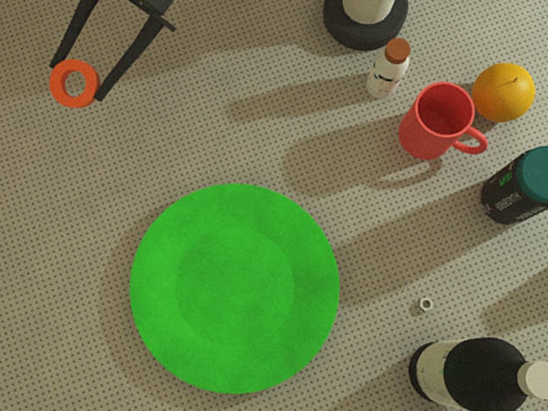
the bottle at 480,375 camera range ... 24 inches
the mug at 440,117 distance to camera ... 36 inches
the jar at 528,185 camera range ... 30 inches
straight-line distance the mug at 440,117 to the jar at 528,185 ... 8 inches
closer: the spot at 470,357 or the spot at 225,187 ... the spot at 470,357
closer to camera (the spot at 56,32 vs the spot at 185,374) ... the spot at 185,374
